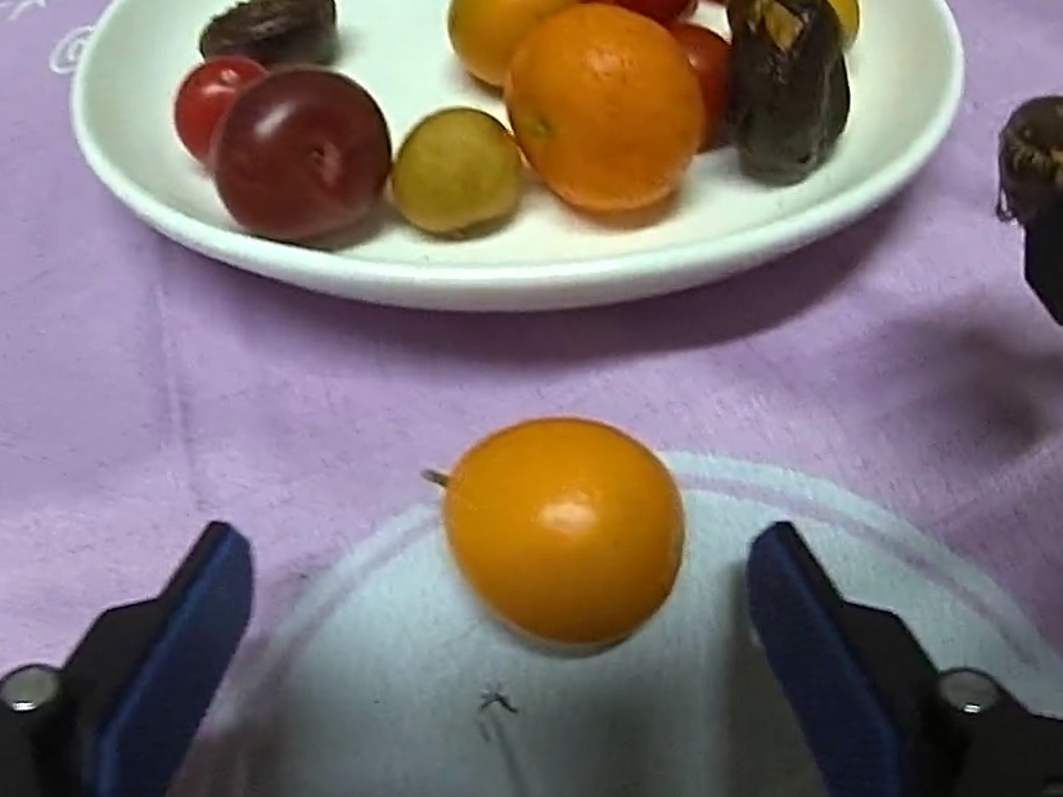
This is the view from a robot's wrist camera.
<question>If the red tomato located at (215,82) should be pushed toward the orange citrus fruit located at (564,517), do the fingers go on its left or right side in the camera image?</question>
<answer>left</answer>
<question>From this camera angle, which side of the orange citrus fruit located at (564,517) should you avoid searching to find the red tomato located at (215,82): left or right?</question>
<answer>right</answer>
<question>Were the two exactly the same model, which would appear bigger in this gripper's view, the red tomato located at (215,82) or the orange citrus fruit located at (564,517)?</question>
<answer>the orange citrus fruit</answer>
